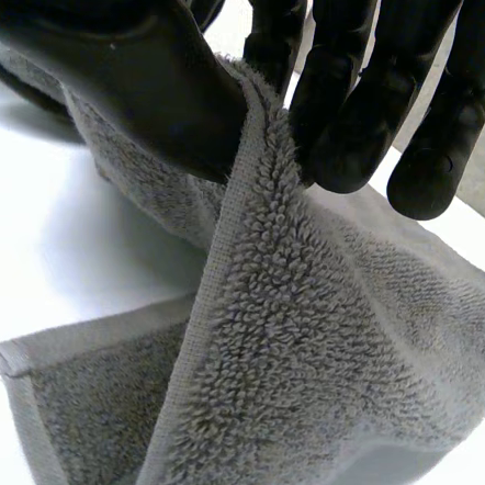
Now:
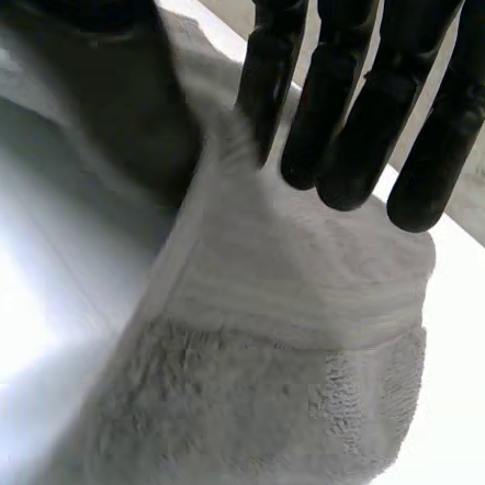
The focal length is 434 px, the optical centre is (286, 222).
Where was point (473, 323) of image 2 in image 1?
out of view
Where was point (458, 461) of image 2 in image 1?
out of view
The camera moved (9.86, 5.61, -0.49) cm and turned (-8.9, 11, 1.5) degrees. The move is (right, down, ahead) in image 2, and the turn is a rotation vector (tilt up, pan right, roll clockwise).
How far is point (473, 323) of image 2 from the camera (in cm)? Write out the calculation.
Match in image 1: out of view, so can't triangulate
Estimated depth: about 45.5 cm
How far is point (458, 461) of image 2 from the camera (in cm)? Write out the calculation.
Match in image 1: out of view, so can't triangulate
Estimated depth: about 31.7 cm
